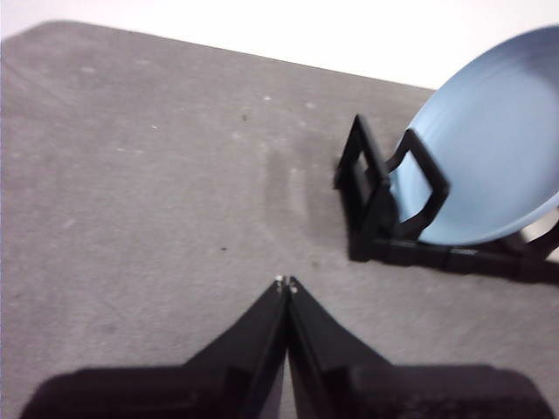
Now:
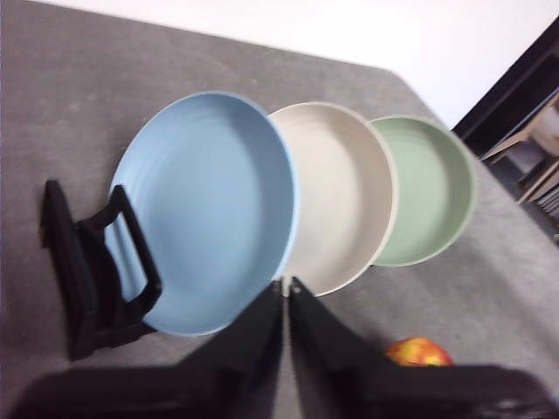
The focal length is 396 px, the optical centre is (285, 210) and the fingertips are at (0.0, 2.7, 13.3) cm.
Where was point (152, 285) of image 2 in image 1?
[438, 191]
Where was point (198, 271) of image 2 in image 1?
[480, 204]
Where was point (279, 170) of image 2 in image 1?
out of view
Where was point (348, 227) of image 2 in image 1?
out of view
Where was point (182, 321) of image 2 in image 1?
[460, 243]
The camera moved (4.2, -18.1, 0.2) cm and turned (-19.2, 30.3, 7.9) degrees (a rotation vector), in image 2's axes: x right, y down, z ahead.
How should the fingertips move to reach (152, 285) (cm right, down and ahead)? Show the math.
Same point in image 1: (438, 191)
Lens distortion: small
Without the rotation = (438, 191) rotated by (19.2, -30.3, -7.9) degrees = (209, 46)
Disparity in y = 46 - 285 = -239 px
Pixels from centre = 46 - 210 = -164 px
Depth = (focal length * move down - pixels from centre * move ahead) / disparity = (396 * (-18.1) - (-164) * 0.2) / (-239) = (-7167.6 - (-32.8)) / (-239) = -7134.8 / (-239) = 29.9 cm
Right of the camera = (x - centre x) * depth / focal length = (152 - 285) * 29.9 / 396 = -10.0 cm
Down from the camera = (y - centre y) * depth / focal length = (285 - 210) * 29.9 / 396 = 5.7 cm
From the fingertips = (right, down, depth) - fingertips = (-10.0, 5.7, 29.9) - (0.0, 2.7, 13.3) = (-10.0, 3.0, 16.6) cm
Would the fingertips close on that exact spot? no
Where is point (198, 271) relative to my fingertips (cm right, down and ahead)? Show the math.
Same point in image 1: (480, 204)
Lens distortion: small
Without the rotation = (480, 204) rotated by (19.2, -30.3, -7.9) degrees = (249, 58)
Disparity in y = 58 - 271 = -213 px
Pixels from centre = 58 - 210 = -152 px
Depth = (focal length * move down - pixels from centre * move ahead) / disparity = (396 * (-18.1) - (-152) * 0.2) / (-213) = (-7167.6 - (-30.4)) / (-213) = -7137.2 / (-213) = 33.5 cm
Right of the camera = (x - centre x) * depth / focal length = (198 - 285) * 33.5 / 396 = -7.4 cm
Down from the camera = (y - centre y) * depth / focal length = (271 - 210) * 33.5 / 396 = 5.2 cm
From the fingertips = (right, down, depth) - fingertips = (-7.4, 5.2, 33.5) - (0.0, 2.7, 13.3) = (-7.4, 2.5, 20.2) cm
Would the fingertips close on that exact spot? no
